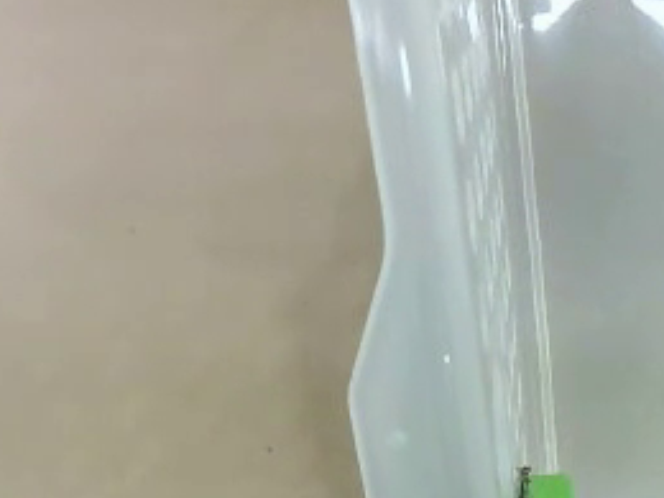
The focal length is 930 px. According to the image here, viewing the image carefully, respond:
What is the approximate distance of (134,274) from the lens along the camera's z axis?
0.603 ft

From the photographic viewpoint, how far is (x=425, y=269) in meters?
0.09

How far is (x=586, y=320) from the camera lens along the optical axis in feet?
0.56

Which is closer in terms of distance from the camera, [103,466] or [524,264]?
[524,264]

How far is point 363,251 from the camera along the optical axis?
173 mm

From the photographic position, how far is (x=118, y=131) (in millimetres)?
175

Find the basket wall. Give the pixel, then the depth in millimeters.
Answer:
[435,269], 92 millimeters

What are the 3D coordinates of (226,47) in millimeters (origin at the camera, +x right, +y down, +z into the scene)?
(-20, -36, 165)

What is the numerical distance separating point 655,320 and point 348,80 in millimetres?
73

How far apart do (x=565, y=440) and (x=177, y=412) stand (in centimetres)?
8.1

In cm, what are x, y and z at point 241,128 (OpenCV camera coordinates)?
(-1.7, -2.2, 17.0)

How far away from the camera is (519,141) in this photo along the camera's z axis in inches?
6.36

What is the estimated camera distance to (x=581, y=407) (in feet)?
0.57

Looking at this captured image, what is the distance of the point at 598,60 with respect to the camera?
154 millimetres

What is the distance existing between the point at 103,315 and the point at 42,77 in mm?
50

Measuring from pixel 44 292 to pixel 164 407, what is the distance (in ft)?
0.12
